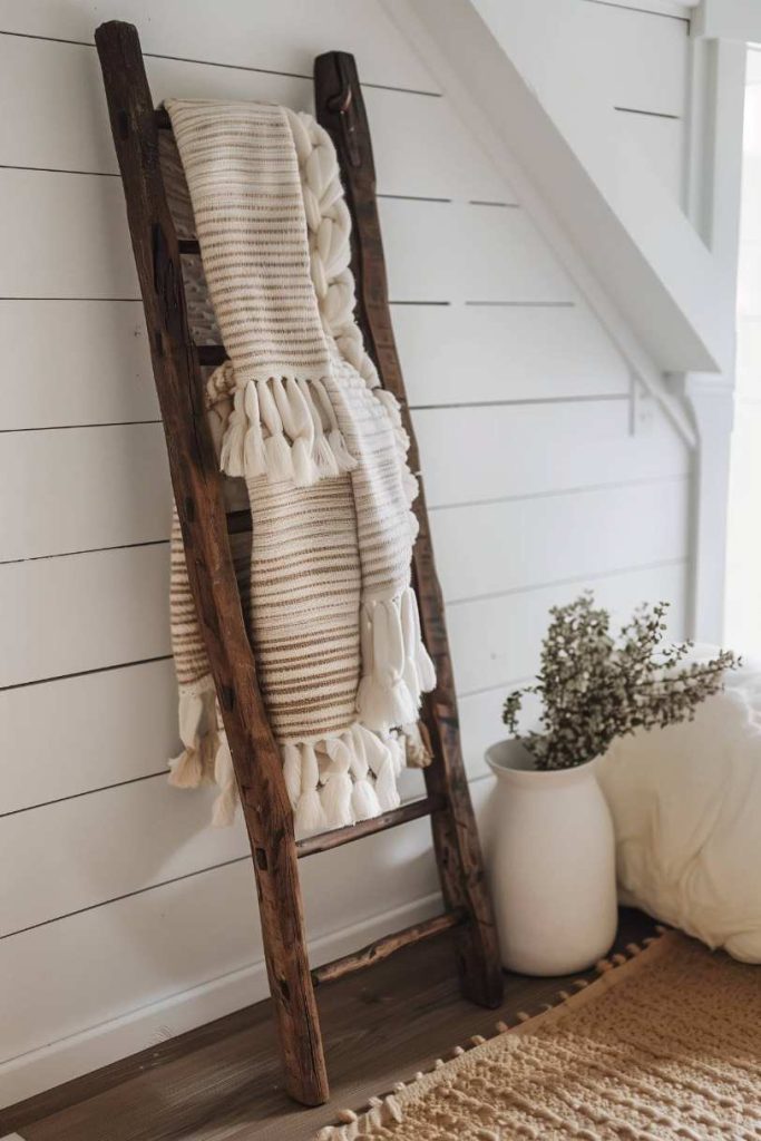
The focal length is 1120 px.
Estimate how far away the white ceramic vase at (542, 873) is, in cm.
170.8
